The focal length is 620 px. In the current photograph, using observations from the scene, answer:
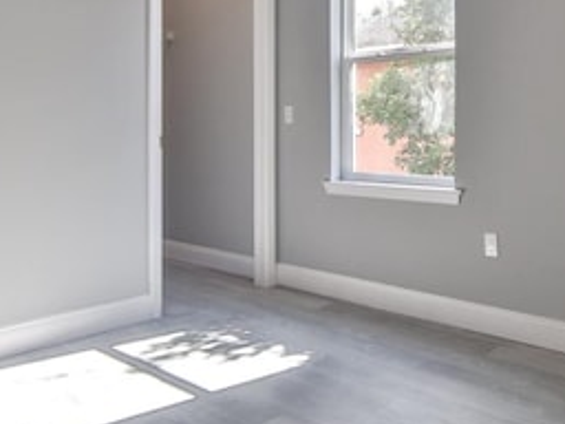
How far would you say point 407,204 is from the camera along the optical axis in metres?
3.37

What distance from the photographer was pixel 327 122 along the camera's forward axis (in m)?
3.74

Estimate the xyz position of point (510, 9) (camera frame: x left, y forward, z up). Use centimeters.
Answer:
(-111, 275, 98)

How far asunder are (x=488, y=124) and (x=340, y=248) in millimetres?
1250

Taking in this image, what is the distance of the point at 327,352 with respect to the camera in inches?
116

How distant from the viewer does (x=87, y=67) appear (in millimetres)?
3231

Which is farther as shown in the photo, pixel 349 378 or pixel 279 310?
pixel 279 310

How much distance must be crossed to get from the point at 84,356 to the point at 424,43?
227 cm

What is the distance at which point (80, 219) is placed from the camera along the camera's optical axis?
3328 millimetres

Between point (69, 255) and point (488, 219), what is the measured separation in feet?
6.84

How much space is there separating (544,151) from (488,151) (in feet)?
0.96

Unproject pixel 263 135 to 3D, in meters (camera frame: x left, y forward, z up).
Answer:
(0.10, 4.05, 0.51)

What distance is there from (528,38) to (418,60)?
0.71 meters

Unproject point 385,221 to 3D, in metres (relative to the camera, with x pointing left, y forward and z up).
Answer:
(-0.60, 3.50, -0.05)

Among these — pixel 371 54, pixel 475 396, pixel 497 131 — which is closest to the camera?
pixel 475 396

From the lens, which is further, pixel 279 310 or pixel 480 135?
pixel 279 310

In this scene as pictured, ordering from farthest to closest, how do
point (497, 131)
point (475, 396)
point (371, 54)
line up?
point (371, 54)
point (497, 131)
point (475, 396)

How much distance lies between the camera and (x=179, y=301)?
389cm

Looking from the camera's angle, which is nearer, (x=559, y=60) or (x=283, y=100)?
(x=559, y=60)

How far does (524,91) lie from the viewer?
2.76 meters

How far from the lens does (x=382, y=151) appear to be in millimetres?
3554

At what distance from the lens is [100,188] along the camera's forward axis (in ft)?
11.1

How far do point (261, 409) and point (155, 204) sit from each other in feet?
5.01
